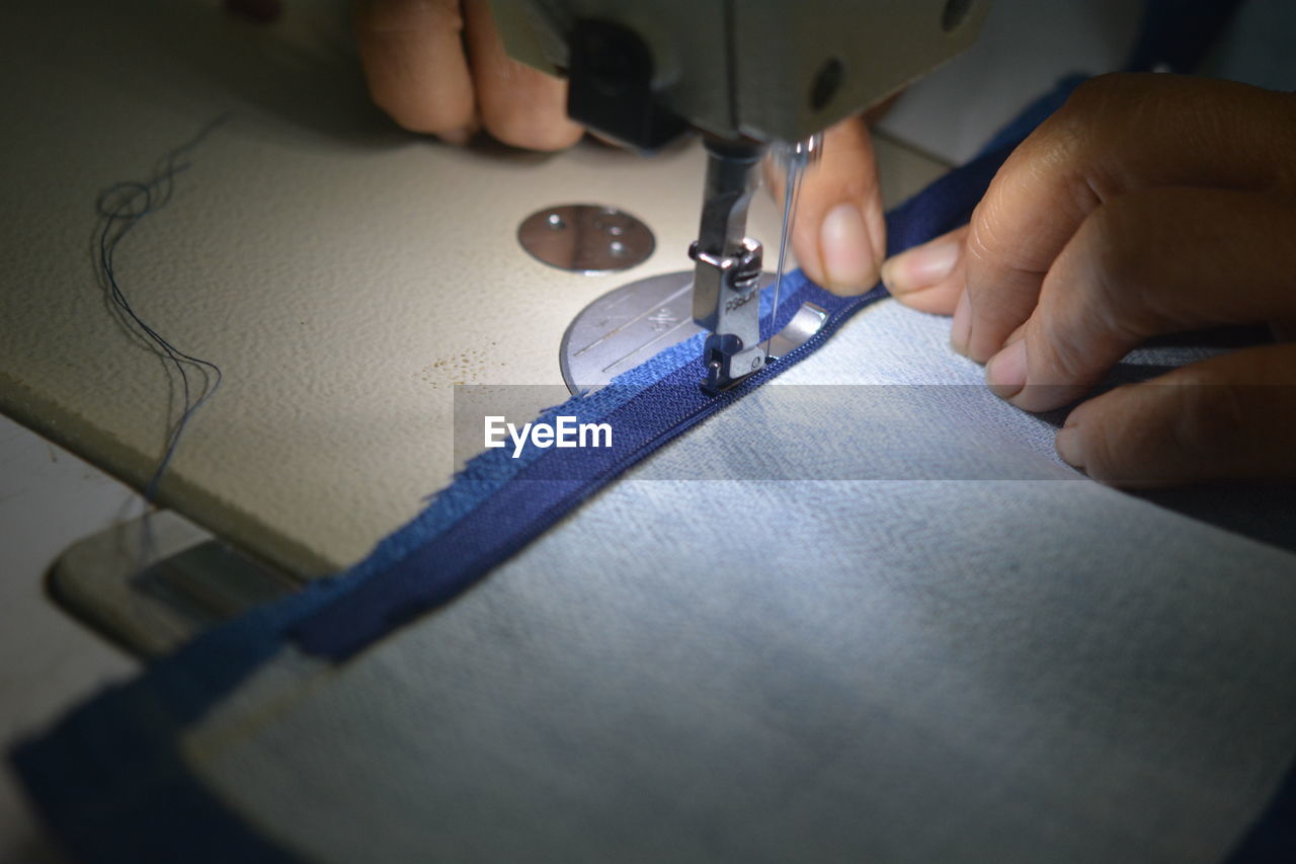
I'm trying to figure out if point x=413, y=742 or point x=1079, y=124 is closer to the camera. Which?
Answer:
point x=413, y=742
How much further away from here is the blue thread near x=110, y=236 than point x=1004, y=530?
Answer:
3.1 inches
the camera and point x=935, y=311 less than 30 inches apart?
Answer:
yes
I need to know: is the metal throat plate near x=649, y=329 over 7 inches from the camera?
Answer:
yes
